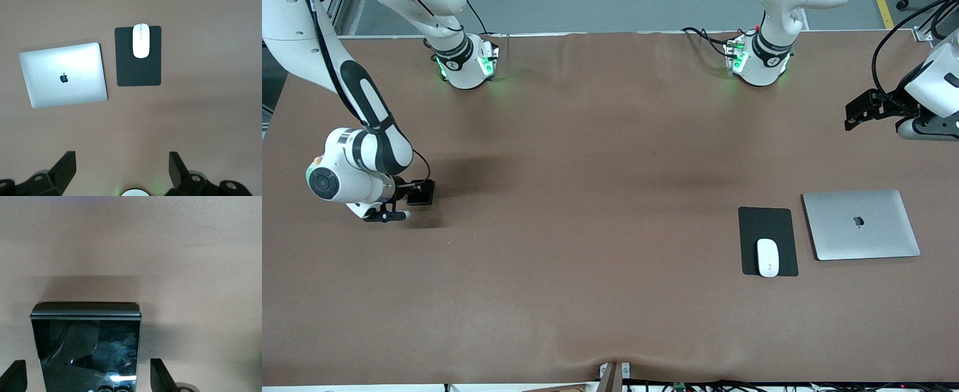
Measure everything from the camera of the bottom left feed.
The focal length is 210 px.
Can you tell me how I should move the hand, sideways, vertically and forward or back, to get to the glossy black phone at pixel (84, 351)? Reply in plain English.
It needs 0.1 centimeters to the left, 1.6 centimeters up and 1.5 centimeters back.
